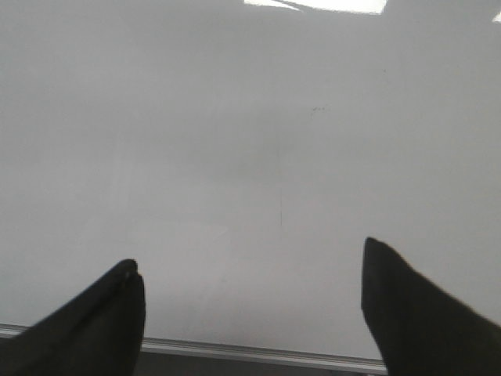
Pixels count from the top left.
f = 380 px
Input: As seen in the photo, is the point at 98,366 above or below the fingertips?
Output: Below.
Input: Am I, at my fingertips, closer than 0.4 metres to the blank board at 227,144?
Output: Yes.
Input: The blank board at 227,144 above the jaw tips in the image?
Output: Yes.
